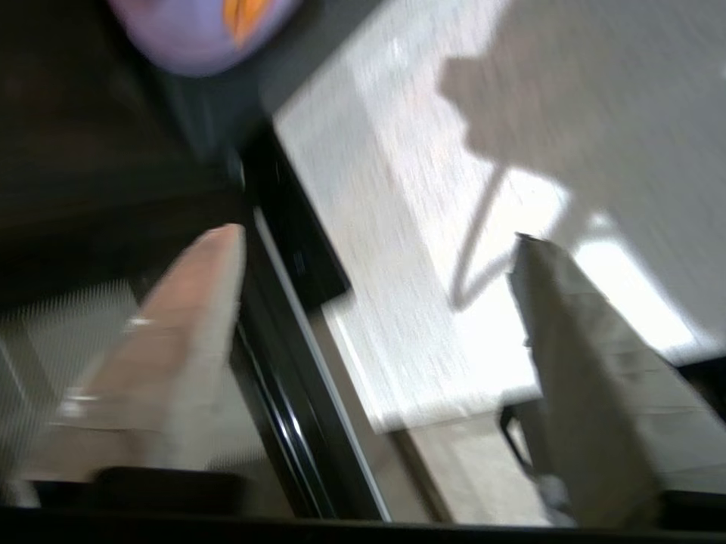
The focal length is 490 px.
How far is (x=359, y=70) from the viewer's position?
29.4 cm

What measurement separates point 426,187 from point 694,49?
0.136m

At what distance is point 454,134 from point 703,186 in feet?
0.388

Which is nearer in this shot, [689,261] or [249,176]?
[689,261]

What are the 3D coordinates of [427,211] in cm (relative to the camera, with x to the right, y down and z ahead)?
(3.8, -3.7, 29.6)

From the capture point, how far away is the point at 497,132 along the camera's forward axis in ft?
0.849

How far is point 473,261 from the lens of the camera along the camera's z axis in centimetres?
28.7

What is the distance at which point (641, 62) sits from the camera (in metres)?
0.215

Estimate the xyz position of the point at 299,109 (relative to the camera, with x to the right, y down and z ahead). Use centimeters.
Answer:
(-4.4, -11.1, 32.8)

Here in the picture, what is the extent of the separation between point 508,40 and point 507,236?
0.326 ft

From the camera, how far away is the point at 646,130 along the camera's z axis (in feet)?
0.725

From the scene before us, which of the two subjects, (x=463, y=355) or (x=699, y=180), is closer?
(x=699, y=180)

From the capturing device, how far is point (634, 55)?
0.708 feet

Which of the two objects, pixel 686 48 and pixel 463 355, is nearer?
pixel 686 48

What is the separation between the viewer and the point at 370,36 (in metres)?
0.283

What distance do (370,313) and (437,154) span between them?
0.400ft

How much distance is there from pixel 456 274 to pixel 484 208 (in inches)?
1.75

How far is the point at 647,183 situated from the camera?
0.742 feet

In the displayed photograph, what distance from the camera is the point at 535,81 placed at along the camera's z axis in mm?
241

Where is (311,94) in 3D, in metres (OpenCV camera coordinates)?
(-0.034, -0.117, 0.319)

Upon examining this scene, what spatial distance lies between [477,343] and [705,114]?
6.31 inches
